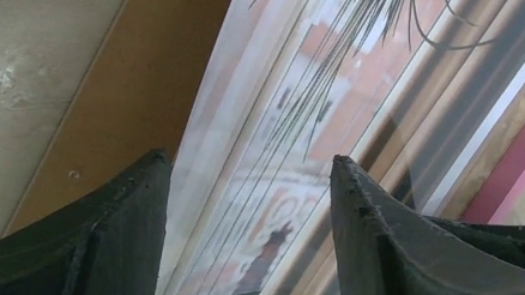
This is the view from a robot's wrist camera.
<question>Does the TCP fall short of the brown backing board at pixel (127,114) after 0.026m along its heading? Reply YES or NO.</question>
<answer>YES.</answer>
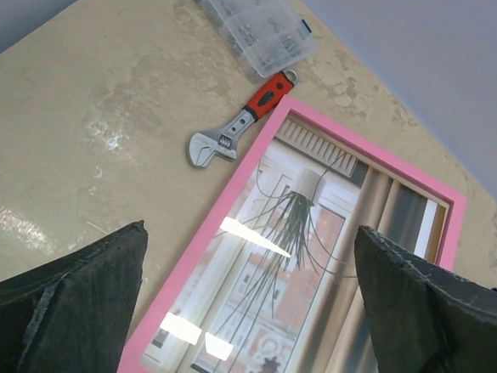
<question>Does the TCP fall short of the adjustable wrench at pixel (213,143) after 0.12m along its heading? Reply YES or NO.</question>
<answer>YES.</answer>
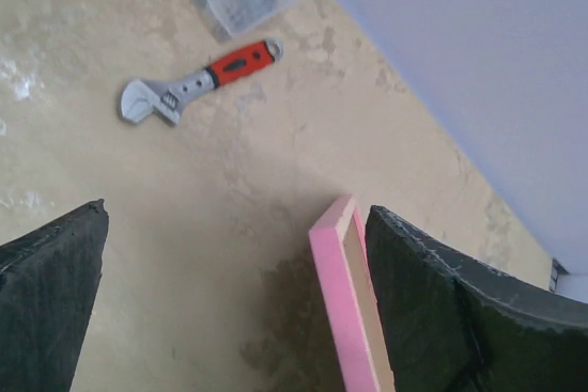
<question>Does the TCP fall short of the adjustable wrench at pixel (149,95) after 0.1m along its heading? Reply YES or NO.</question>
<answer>YES.</answer>
